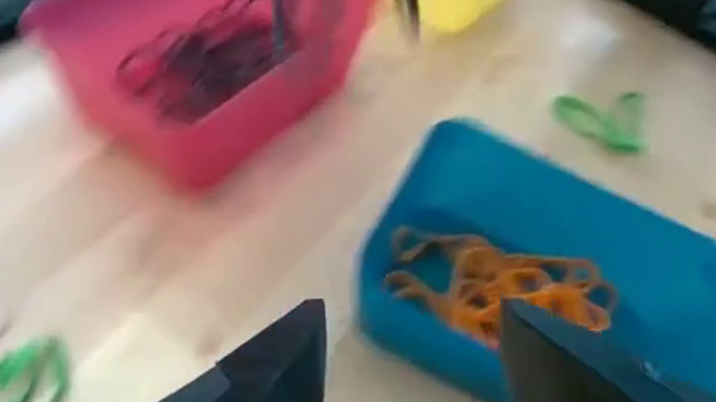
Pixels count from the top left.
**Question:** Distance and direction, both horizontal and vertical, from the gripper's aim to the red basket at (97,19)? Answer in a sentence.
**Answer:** Correction is 17.5 centimeters to the left and 7.6 centimeters up.

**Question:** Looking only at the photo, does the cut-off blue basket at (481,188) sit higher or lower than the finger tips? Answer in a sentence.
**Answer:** In the photo, the cut-off blue basket at (481,188) appears higher than the finger tips.

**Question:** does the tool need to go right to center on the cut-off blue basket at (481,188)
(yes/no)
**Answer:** yes

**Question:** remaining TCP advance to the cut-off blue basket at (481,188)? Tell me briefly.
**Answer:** Something like 21.3 centimeters.

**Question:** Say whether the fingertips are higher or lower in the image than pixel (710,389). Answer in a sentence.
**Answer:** In the image, the fingertips appear higher than pixel (710,389).

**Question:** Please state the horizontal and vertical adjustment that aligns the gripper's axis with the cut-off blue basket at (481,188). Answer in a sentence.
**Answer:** In the gripper's frame, pointing the fingers straight at the cut-off blue basket at (481,188) calls for a shift of 6.1 centimeters to the right and 2.3 centimeters down.

